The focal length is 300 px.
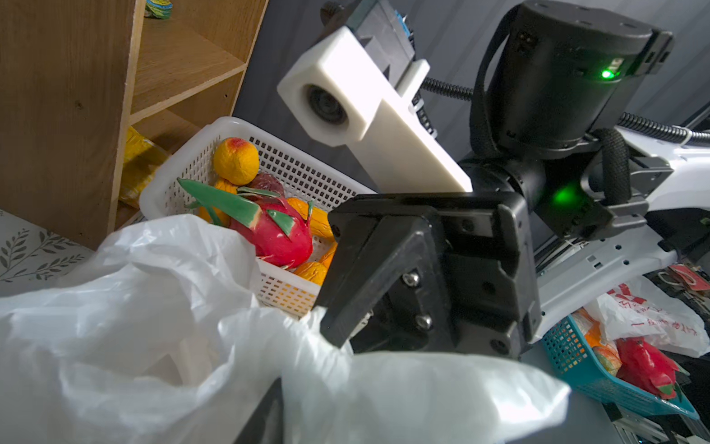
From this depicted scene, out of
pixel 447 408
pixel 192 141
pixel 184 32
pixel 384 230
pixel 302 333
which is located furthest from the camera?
pixel 184 32

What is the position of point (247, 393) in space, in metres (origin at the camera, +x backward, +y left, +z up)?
(-0.095, 0.034, -0.050)

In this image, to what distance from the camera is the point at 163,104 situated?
1.083ft

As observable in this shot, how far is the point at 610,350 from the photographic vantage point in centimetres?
65.6

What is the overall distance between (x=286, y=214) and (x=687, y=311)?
0.879 meters

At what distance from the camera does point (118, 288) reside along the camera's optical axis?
11.8 centimetres

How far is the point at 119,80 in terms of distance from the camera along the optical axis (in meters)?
0.251

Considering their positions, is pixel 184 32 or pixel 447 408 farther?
pixel 184 32

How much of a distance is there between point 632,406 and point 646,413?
53 millimetres

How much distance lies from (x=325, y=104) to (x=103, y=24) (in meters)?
0.238

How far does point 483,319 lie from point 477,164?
0.282 ft

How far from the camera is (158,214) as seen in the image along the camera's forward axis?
30.9 centimetres

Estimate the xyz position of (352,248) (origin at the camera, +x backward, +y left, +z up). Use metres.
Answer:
(-0.136, 0.001, -0.011)

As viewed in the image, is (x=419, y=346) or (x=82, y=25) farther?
(x=82, y=25)

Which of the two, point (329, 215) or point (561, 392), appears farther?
point (329, 215)

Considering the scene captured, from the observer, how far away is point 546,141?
0.535 feet

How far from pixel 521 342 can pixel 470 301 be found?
0.085 feet

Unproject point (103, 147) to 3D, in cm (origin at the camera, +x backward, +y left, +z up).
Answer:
(-28.4, 23.9, 6.6)

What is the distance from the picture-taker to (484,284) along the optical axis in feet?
0.432

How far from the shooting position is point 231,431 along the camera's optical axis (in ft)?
0.308

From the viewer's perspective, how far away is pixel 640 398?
0.636 metres

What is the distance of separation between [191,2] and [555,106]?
1.854 ft

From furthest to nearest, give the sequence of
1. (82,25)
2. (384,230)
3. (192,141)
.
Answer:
(192,141), (82,25), (384,230)
